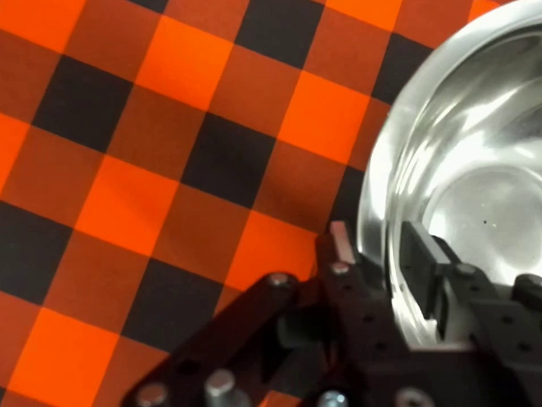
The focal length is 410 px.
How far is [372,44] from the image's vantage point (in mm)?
223

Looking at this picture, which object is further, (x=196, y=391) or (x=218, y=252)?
(x=218, y=252)

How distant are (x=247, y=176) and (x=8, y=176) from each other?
118mm

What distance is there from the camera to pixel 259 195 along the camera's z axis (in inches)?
8.51

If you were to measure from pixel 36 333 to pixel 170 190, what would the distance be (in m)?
0.094

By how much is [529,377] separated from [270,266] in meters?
0.146

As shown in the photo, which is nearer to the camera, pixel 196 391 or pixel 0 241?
pixel 196 391

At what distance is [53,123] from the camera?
8.56 inches

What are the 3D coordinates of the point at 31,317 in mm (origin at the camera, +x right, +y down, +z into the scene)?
(-116, 55, 210)

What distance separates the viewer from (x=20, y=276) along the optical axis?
0.695 ft

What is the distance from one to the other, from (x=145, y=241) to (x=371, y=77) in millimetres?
147

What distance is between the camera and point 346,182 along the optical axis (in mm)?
217

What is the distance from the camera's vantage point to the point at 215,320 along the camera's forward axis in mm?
104

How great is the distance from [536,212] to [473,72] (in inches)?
3.61

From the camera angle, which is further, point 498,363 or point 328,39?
point 328,39

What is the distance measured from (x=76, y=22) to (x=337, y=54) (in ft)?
0.448

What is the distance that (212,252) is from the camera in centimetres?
21.4

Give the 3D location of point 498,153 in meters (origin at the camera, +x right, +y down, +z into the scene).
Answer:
(0.117, -0.026, 0.205)

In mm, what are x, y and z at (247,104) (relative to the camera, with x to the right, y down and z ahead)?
(-12, -52, 220)

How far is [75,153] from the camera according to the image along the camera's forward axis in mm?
217

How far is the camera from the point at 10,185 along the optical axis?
21.5 centimetres
